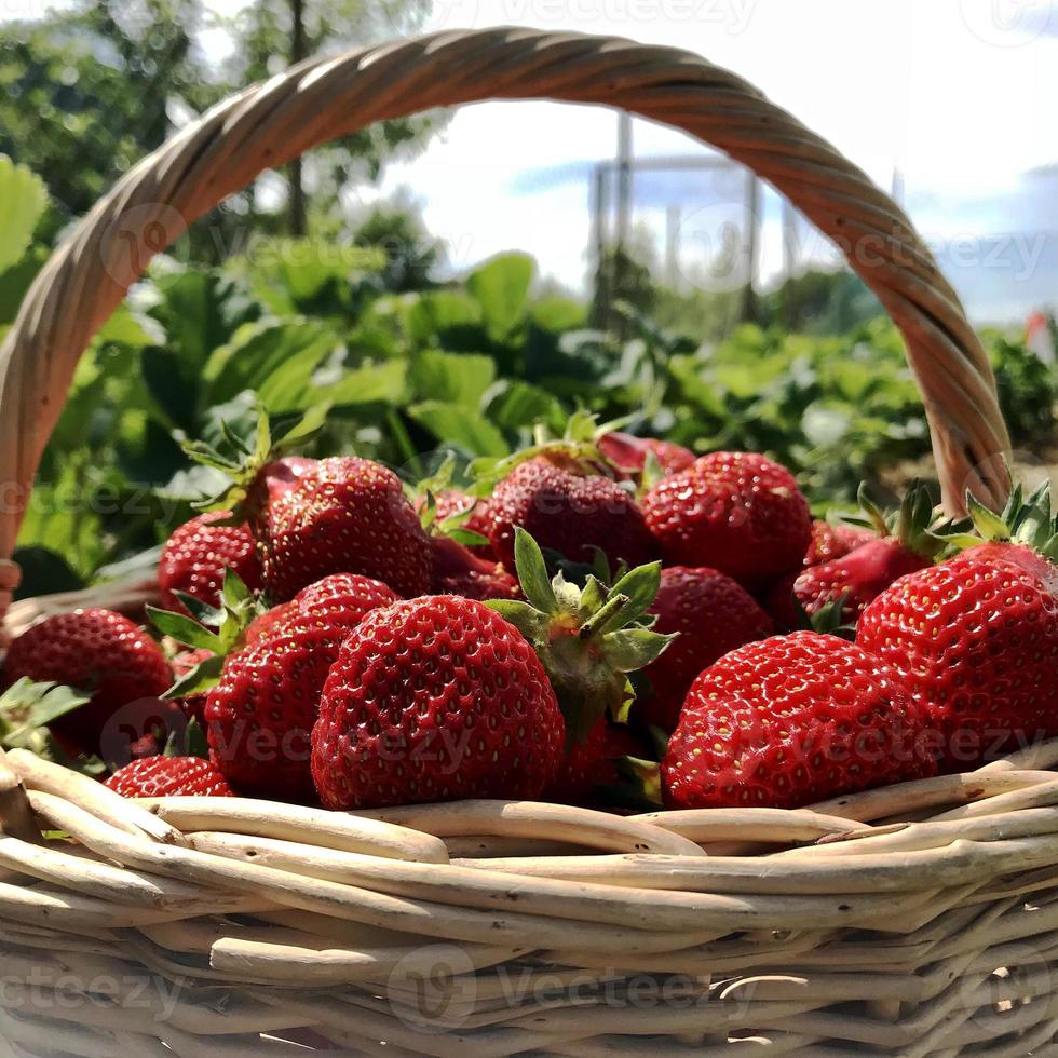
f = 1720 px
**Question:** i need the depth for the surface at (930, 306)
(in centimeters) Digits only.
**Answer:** 34

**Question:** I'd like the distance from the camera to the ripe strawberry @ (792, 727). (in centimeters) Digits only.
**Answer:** 27

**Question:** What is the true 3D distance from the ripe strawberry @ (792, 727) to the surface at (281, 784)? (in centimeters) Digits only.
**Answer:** 9

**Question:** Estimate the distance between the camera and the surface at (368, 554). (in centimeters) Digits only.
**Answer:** 32

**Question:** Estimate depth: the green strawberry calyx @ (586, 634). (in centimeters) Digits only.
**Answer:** 28

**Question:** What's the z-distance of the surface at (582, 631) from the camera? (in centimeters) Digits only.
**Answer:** 28

